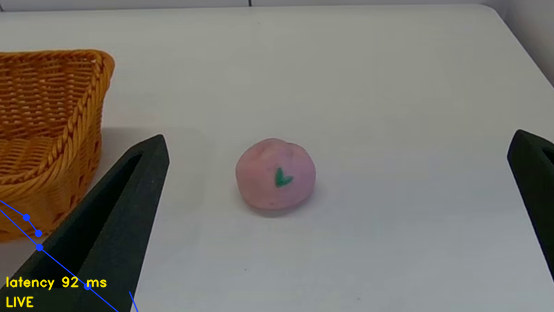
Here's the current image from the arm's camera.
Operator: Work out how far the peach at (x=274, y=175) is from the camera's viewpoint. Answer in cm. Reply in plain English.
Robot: The camera depth at the peach at (x=274, y=175) is 32.6 centimeters.
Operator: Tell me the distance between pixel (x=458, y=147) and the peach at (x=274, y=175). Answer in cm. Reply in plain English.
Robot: From pixel (x=458, y=147) to the peach at (x=274, y=175) it is 18.3 centimeters.
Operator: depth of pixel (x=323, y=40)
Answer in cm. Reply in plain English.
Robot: The distance between the camera and pixel (x=323, y=40) comes out to 58.7 centimeters.
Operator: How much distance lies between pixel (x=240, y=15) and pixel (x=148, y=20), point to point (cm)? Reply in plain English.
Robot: The real-world distance between pixel (x=240, y=15) and pixel (x=148, y=20) is approximately 13.6 centimeters.
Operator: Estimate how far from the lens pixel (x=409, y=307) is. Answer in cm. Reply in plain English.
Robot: The distance from the camera to pixel (x=409, y=307) is 27.8 centimeters.
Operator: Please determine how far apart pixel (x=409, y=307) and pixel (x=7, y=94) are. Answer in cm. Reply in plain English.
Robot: Taking depth into account, pixel (x=409, y=307) and pixel (x=7, y=94) are 39.2 centimeters apart.
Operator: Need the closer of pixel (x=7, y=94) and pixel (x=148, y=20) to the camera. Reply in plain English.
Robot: Comparing how far pixel (x=7, y=94) and pixel (x=148, y=20) are from the camera, the nearer is pixel (x=7, y=94).
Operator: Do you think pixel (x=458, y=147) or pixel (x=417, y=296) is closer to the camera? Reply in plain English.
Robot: Comparing pixel (x=458, y=147) with pixel (x=417, y=296), the nearer to the camera is pixel (x=417, y=296).
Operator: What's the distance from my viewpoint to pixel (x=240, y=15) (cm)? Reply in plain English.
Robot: Pixel (x=240, y=15) sits 66.3 centimeters from the camera.
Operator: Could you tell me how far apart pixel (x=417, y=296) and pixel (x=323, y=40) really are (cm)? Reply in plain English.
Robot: The actual distance between pixel (x=417, y=296) and pixel (x=323, y=40) is close to 38.9 centimeters.
